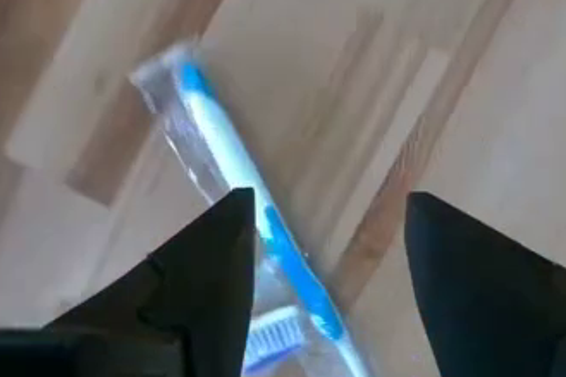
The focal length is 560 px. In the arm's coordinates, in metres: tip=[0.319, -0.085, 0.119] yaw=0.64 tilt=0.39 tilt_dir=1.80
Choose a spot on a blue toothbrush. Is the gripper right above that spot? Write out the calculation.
Blue toothbrush: pixel (226, 164)
Going straight down, the gripper lands at: (256, 176)
Error right in the image ≈ -0.012 m
Error up in the image ≈ 0.005 m
Image right, in the arm's axes = (cos(yaw), sin(yaw)) = (cos(0.64), sin(0.64)) = (0.802, 0.597)
Image up, in the arm's axes = (-sin(yaw), cos(yaw)) = (-0.597, 0.802)
Move = error right · image right + error up · image up = -0.012 · (0.802, 0.597) + 0.005 · (-0.597, 0.802) = (-0.013, -0.003) m
New position = tip + move = (0.319, -0.085) + (-0.013, -0.003) = (0.306, -0.088) m
Distance to move = √((-0.013)² + (-0.003)²) = 0.013 m
Lined up (within 0.02 m)? 0.013 < 0.02, so yes
